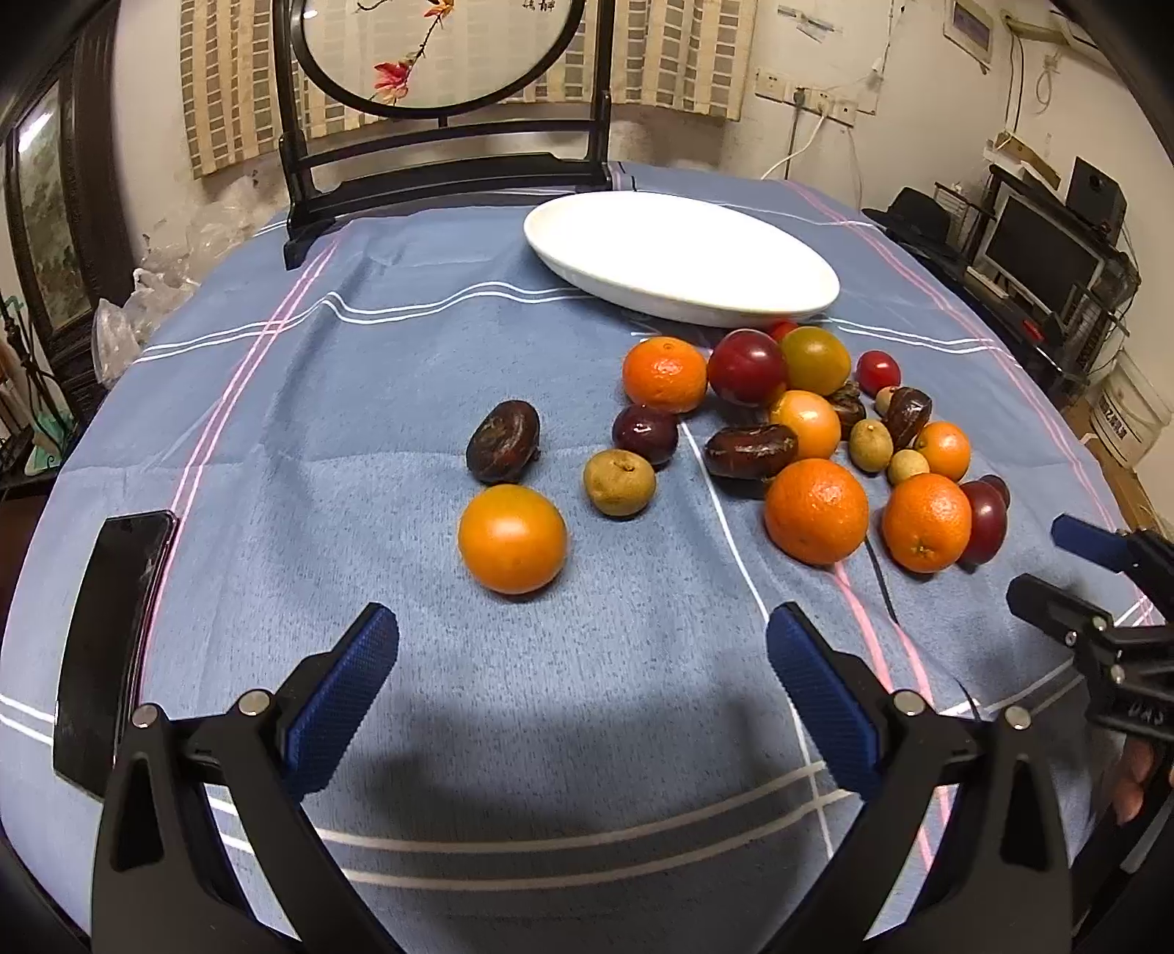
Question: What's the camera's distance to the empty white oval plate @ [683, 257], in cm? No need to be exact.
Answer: Approximately 35 cm

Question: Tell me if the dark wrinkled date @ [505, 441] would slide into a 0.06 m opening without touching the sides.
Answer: Yes

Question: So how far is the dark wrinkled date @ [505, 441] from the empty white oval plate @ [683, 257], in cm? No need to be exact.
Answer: Approximately 27 cm

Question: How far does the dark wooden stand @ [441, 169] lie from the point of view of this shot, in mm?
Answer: Approximately 389 mm

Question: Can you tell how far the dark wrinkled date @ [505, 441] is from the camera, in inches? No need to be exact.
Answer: Approximately 7 in

